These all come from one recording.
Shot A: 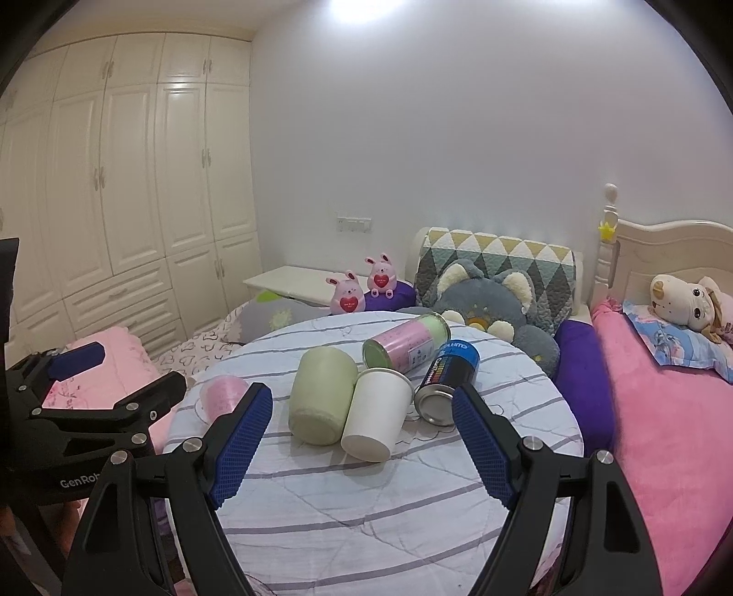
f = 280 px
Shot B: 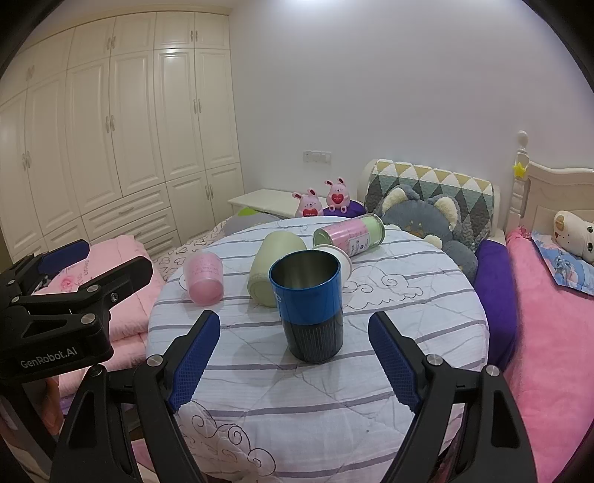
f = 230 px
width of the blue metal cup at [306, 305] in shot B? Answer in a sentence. It measures about 60 millimetres.
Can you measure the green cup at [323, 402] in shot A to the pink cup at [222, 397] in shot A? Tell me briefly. Around 118 millimetres.
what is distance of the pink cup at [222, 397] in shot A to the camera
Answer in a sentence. I'd say 284 millimetres.
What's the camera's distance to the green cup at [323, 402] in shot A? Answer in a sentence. That's 282 millimetres.
